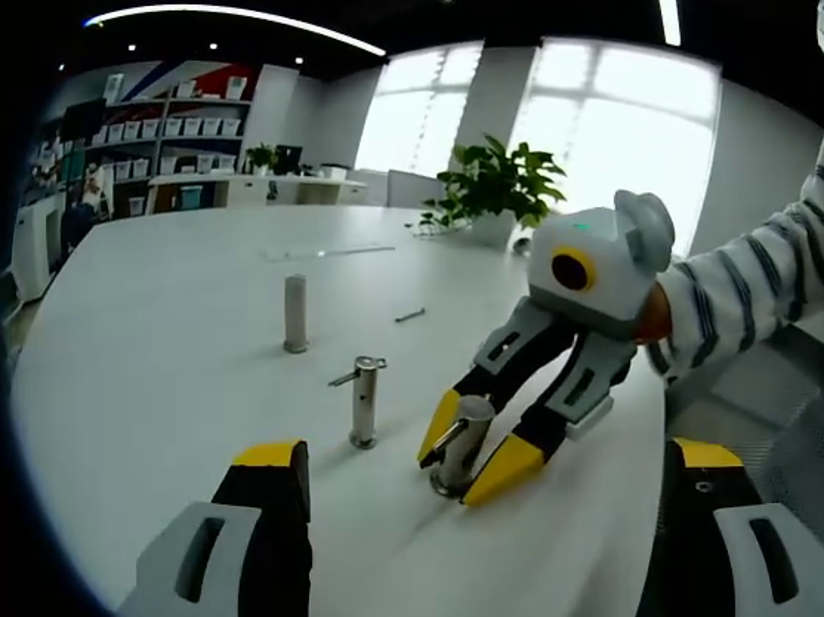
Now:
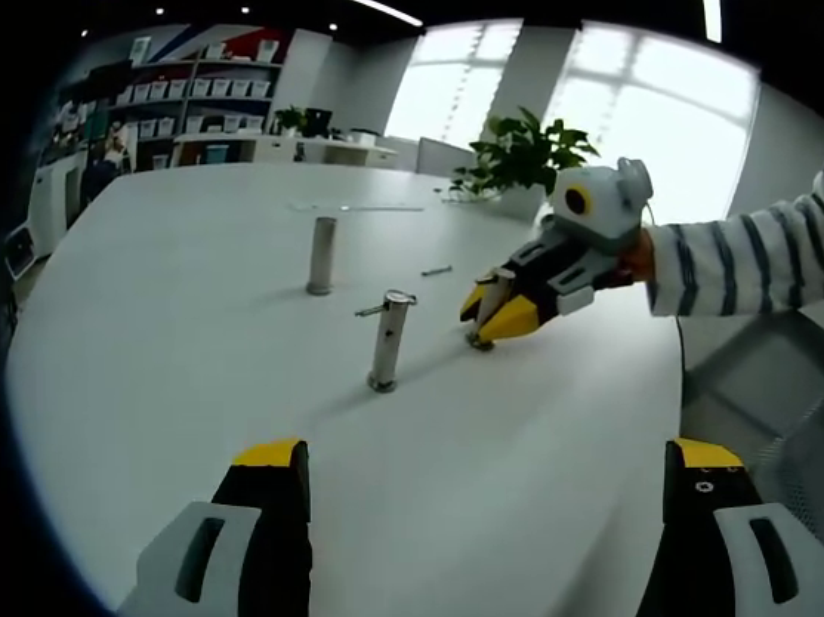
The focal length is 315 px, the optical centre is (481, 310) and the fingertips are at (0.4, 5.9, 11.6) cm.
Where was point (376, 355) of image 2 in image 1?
[354, 416]
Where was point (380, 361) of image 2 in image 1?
[359, 422]
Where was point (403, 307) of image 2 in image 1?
[372, 372]
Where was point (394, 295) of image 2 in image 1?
[364, 361]
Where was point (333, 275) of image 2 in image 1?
[307, 333]
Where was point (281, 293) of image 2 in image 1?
[259, 350]
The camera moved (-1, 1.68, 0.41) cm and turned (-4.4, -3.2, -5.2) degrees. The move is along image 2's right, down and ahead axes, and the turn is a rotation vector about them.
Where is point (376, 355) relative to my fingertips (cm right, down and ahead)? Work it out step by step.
In image 1: (354, 416)
Lens distortion: too large to triangulate
Depth by eye ~ 17.1 cm
Right of the camera ~ -5.9 cm
Down from the camera ~ 2.6 cm
From the fingertips = (right, down, depth) - fingertips = (-5.9, 2.6, 17.1) - (0.4, 5.9, 11.6) = (-6.3, -3.3, 5.5) cm
Is that point where the fingertips would close? no
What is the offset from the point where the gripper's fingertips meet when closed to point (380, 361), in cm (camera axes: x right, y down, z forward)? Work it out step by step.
In image 1: (359, 422)
Lens distortion: too large to triangulate
Depth by eye ~ 17.2 cm
Right of the camera ~ -5.7 cm
Down from the camera ~ 3.0 cm
From the fingertips = (right, down, depth) - fingertips = (-5.7, 3.0, 17.2) - (0.4, 5.9, 11.6) = (-6.1, -2.9, 5.6) cm
Is that point where the fingertips would close? no
